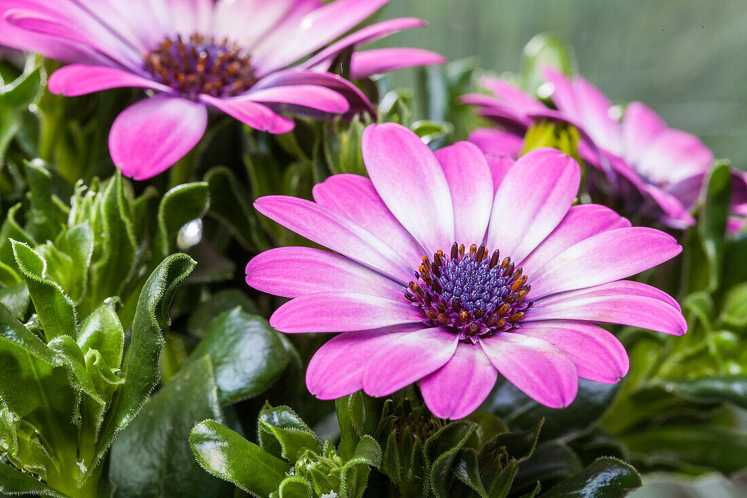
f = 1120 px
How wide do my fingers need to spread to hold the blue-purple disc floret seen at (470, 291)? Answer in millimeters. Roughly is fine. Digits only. 18
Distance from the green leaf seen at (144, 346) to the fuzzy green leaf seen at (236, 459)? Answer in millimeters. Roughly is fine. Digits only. 18
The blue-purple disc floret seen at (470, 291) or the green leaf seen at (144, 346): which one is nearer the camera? green leaf
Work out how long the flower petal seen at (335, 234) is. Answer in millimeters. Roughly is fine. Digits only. 23
